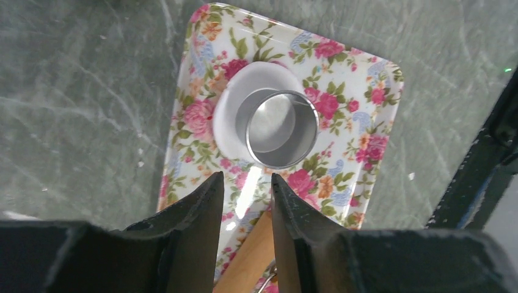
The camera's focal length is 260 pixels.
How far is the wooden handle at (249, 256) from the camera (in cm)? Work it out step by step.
Actual size ≈ 3.0 cm
Edge pixels: (239, 250), (266, 268)
Apparent size = √((266 − 239)² + (268 − 250)²) = 32 px
Distance = focal length × actual size ÷ apparent size = 260 × 3.0 ÷ 32 = 24.4 cm
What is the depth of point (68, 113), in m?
0.191
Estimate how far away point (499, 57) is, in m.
0.326
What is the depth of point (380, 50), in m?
0.266
